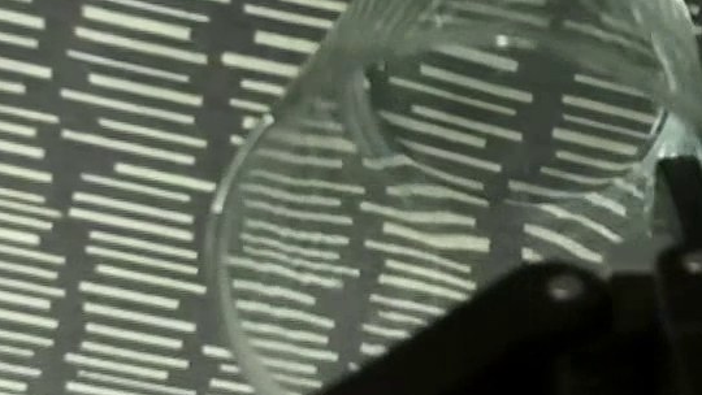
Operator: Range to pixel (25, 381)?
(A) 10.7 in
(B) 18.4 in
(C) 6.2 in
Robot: A
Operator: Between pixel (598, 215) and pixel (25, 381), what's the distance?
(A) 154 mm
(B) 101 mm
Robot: A
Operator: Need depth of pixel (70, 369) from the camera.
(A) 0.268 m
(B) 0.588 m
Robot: A
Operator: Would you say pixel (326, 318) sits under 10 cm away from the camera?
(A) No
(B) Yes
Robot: A
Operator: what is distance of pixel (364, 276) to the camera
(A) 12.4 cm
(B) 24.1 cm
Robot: B
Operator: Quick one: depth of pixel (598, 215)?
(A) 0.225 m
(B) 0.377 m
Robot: A
